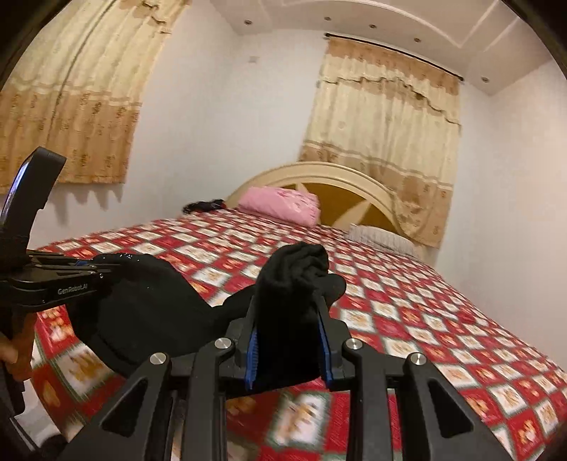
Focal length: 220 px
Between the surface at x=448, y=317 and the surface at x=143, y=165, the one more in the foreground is the surface at x=448, y=317.
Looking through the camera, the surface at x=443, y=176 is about 1.6 meters away.
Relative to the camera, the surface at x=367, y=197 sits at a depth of 1.8 meters.
